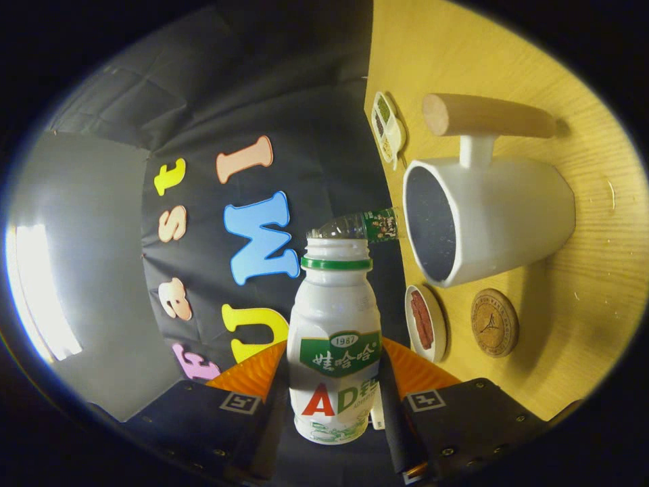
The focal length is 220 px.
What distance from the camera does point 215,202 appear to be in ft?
2.88

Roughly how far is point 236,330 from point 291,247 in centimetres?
46.4

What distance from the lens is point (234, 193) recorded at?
862 mm

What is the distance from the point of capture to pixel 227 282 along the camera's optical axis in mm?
834

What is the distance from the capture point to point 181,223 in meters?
0.91

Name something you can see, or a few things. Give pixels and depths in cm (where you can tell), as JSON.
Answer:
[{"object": "divided white dish", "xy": [389, 129], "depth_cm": 37.6}, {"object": "round cork coaster", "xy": [495, 323], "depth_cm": 15.2}, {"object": "table", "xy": [594, 325]}, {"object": "white cup", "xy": [485, 220], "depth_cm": 7.1}, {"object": "small white dish", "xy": [425, 323]}, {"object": "clear plastic bottle", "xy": [361, 226]}]

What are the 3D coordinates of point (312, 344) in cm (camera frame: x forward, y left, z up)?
(9.7, 0.6, -5.6)

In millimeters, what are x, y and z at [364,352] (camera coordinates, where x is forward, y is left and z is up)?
(99, -19, -63)

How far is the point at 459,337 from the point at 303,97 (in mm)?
1109

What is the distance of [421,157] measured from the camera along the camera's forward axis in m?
0.30

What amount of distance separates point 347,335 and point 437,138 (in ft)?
0.90

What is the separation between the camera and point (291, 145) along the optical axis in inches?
32.36

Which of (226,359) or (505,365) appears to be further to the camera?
(226,359)

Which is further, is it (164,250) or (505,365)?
(164,250)

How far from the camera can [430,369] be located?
8.5cm

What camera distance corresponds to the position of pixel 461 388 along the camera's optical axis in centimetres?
5.6

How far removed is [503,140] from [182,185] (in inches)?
47.93

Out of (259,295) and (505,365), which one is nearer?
(505,365)
